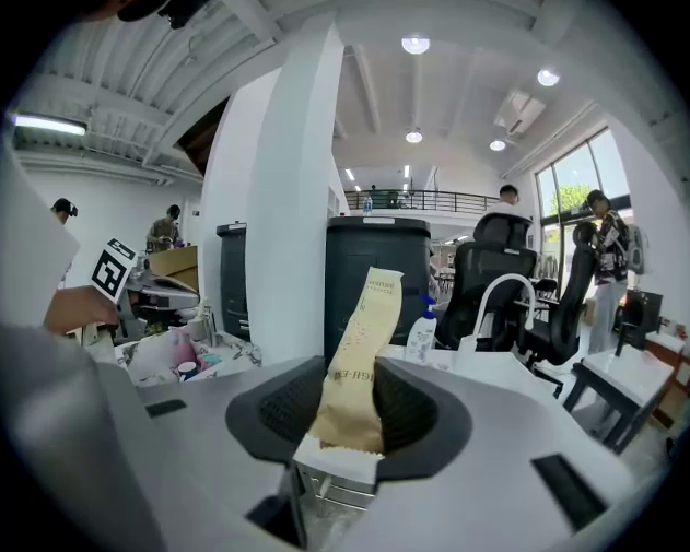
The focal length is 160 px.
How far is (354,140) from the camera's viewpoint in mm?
4652

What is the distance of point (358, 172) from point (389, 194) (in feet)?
4.726

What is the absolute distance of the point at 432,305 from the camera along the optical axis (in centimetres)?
48.8

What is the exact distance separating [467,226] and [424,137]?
11.201ft

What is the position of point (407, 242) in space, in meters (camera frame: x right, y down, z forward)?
(0.281, -0.153, 0.710)

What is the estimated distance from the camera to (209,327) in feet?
1.825

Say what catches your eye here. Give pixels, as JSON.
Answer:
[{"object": "packet", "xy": [361, 341]}]

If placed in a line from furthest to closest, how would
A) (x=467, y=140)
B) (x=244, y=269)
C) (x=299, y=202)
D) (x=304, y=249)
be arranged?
(x=467, y=140), (x=244, y=269), (x=304, y=249), (x=299, y=202)

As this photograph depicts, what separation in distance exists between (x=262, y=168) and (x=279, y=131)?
0.153 meters

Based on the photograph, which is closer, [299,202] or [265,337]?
[299,202]

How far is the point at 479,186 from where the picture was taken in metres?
4.360

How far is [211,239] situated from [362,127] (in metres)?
5.619

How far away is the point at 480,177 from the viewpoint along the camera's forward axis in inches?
167.53

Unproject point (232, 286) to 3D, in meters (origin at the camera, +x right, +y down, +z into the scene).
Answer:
(-0.721, 0.070, 0.940)

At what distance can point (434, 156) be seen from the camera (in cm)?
451.5

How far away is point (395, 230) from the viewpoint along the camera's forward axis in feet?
2.253

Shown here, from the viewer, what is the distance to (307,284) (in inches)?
23.35

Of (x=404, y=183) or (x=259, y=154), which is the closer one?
(x=259, y=154)
